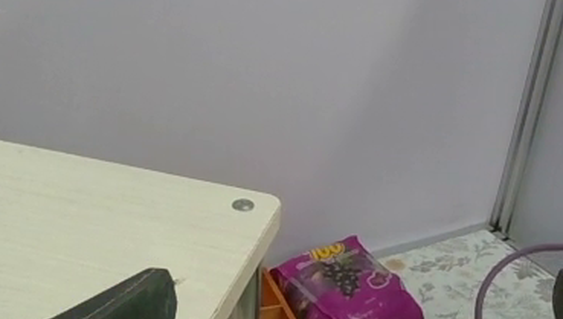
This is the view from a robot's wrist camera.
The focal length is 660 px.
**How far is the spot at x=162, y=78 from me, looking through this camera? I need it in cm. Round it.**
Looks like 74 cm.

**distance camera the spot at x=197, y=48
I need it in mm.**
Its depth is about 745 mm.

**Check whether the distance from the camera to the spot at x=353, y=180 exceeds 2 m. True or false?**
False.

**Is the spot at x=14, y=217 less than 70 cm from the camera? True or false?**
True.

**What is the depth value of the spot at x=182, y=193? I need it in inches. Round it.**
Roughly 15 in from the viewpoint.

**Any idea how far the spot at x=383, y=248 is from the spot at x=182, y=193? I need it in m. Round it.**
Around 0.67 m.

